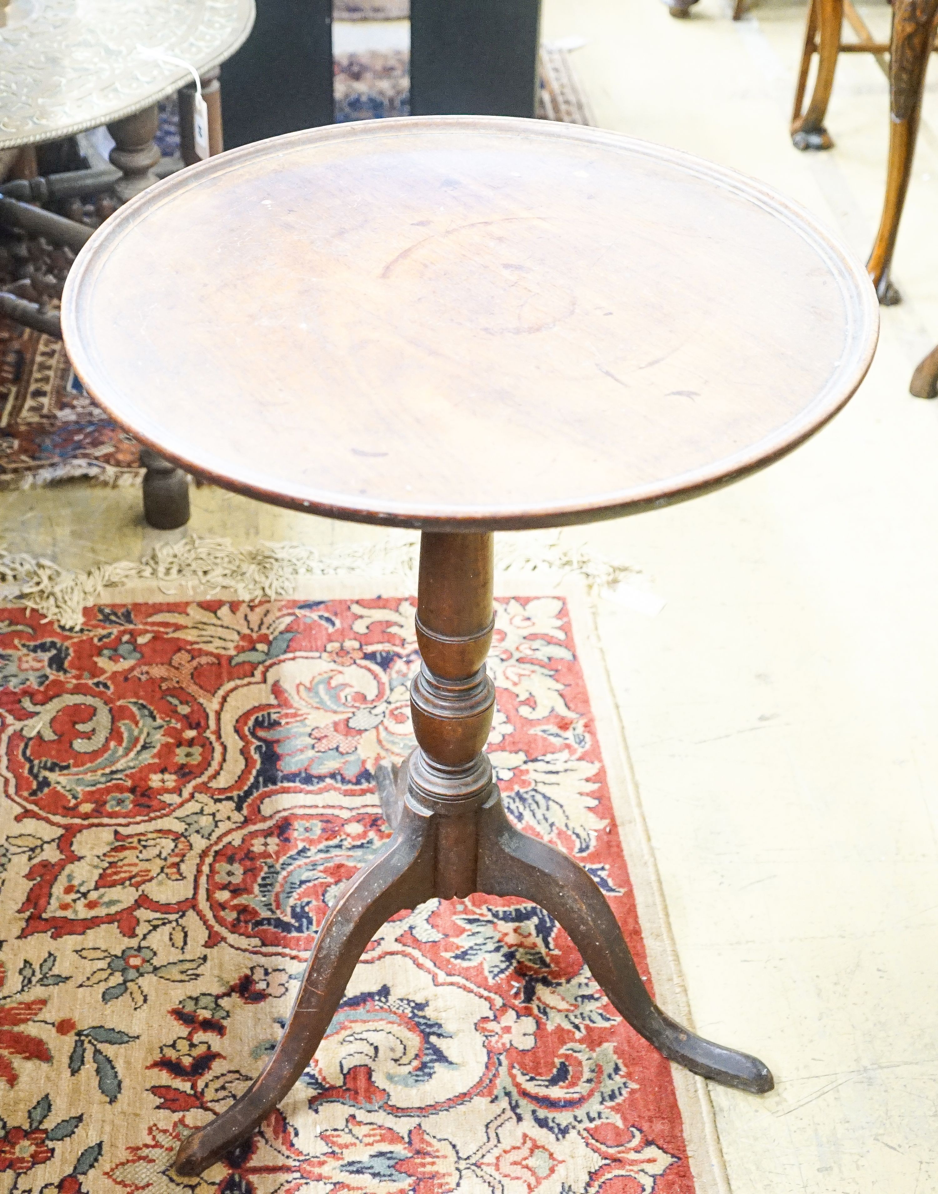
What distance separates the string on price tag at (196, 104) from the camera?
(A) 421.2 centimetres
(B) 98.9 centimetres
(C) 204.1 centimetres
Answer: C
